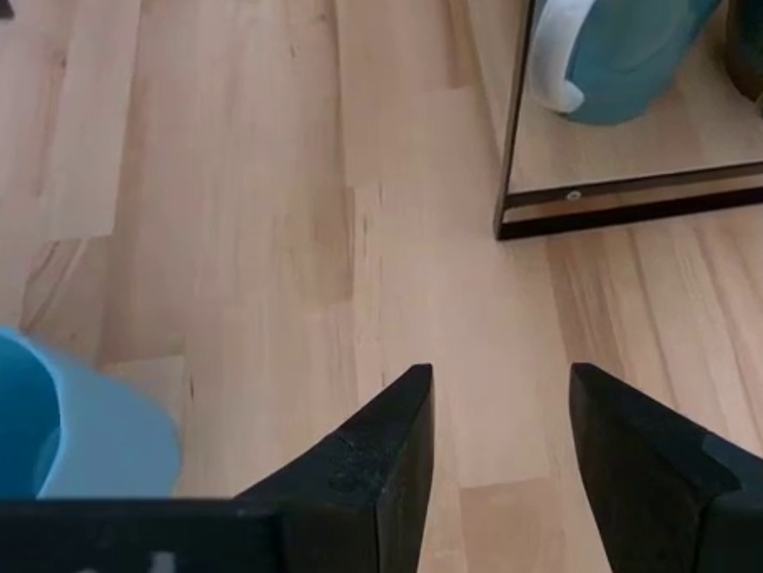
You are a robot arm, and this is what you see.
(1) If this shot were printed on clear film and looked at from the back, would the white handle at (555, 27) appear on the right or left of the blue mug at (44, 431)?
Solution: Left.
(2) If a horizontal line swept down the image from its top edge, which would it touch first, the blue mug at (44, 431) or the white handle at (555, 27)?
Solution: The white handle.
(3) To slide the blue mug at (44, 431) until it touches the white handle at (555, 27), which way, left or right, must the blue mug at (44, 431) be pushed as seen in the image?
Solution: Right.
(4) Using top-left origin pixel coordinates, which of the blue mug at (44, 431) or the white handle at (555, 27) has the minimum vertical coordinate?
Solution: The white handle.
